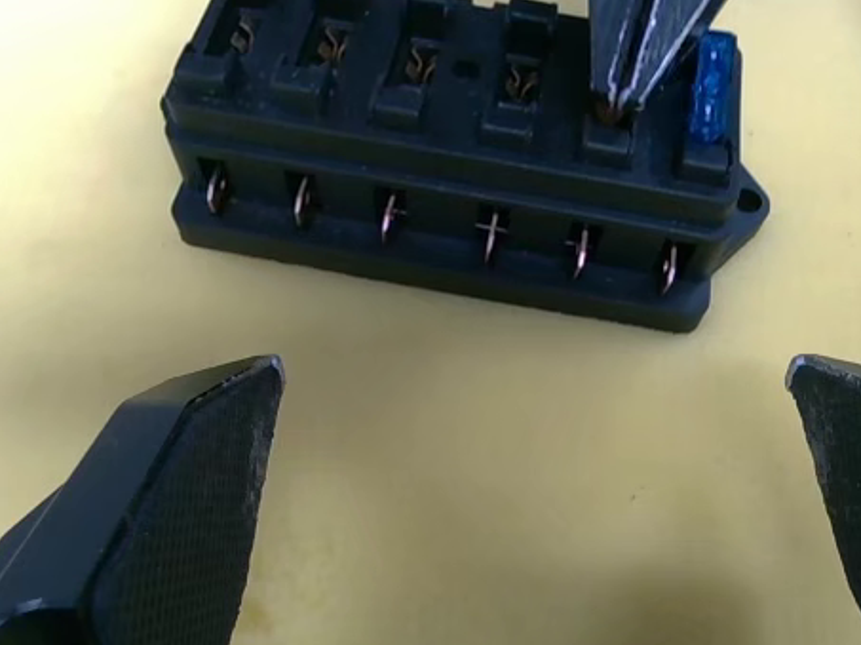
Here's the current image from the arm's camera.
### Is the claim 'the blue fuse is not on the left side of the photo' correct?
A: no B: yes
B

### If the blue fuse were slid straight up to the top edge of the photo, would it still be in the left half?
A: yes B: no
B

